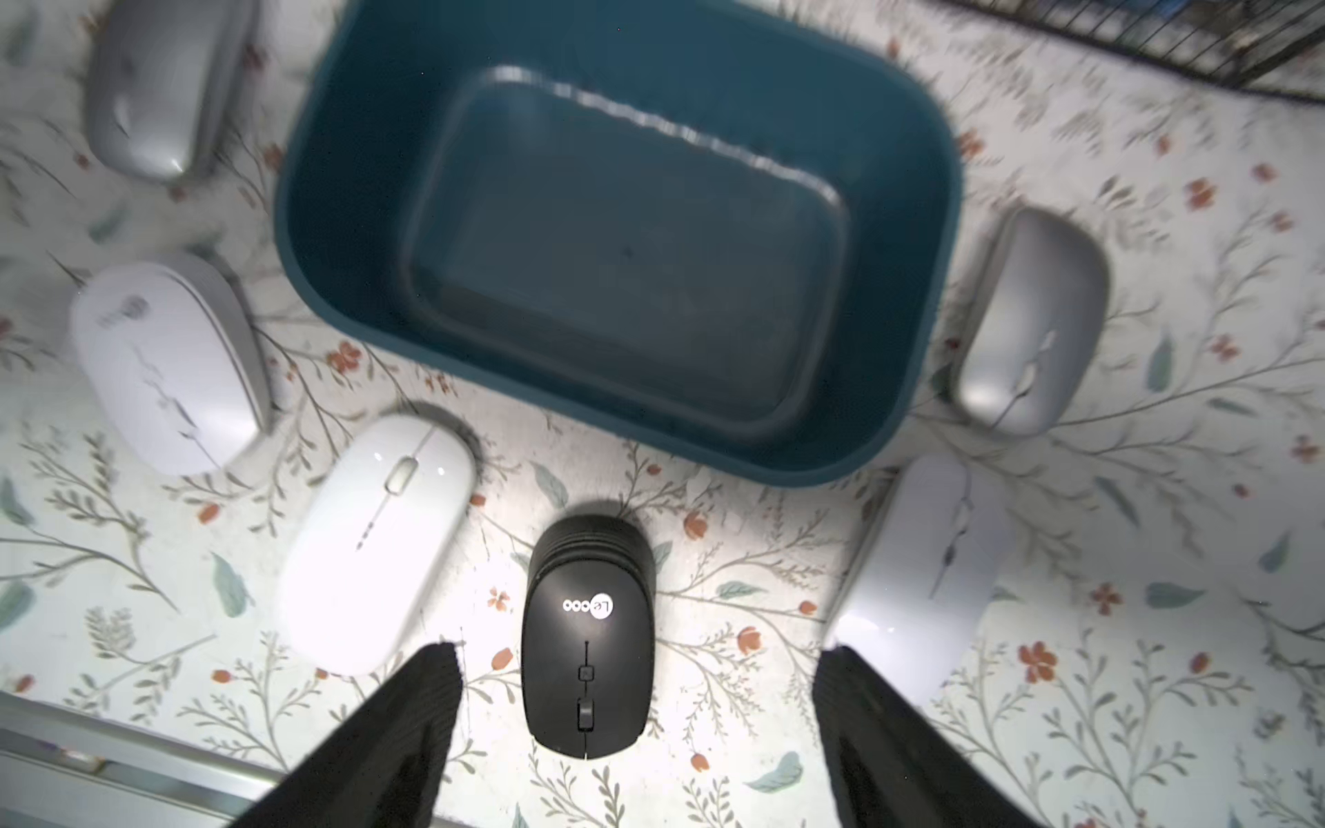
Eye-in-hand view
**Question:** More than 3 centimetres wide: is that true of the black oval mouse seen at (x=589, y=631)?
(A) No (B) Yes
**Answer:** B

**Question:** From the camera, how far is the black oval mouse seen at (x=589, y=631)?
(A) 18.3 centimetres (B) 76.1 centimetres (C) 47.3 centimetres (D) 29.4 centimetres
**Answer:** A

